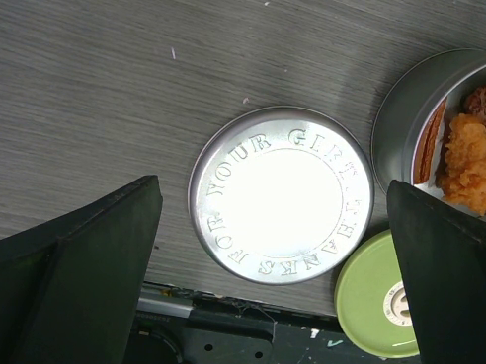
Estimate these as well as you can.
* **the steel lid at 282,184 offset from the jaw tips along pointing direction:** 6 cm
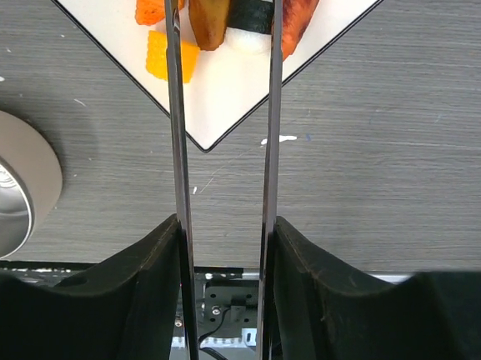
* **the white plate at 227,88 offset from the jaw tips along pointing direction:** 13 cm
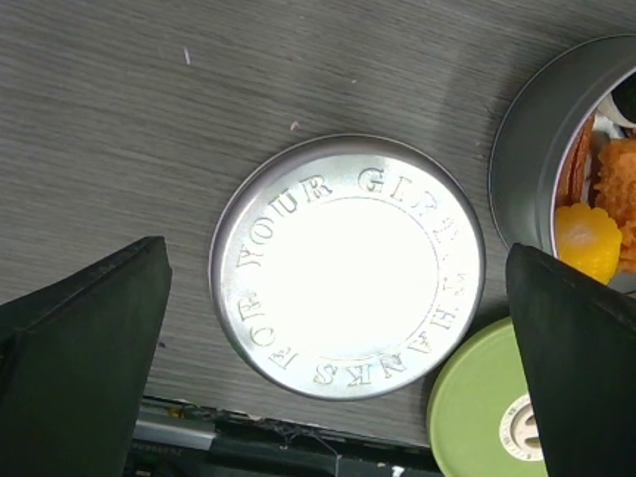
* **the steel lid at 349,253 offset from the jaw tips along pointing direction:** 6 cm
